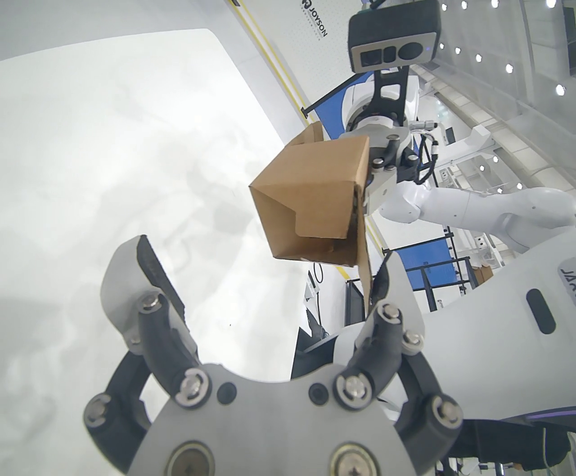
1. What distance separates pixel <207, 353> from the camera? Measure in centimetres.
approximately 29.3 centimeters
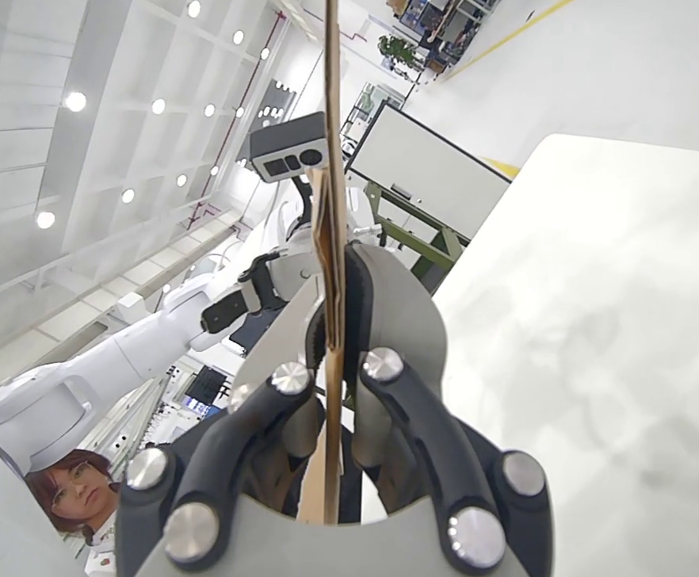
2. What distance separates pixel <135, 477> from the camera? Measure in centimetres.
approximately 7.2 centimeters
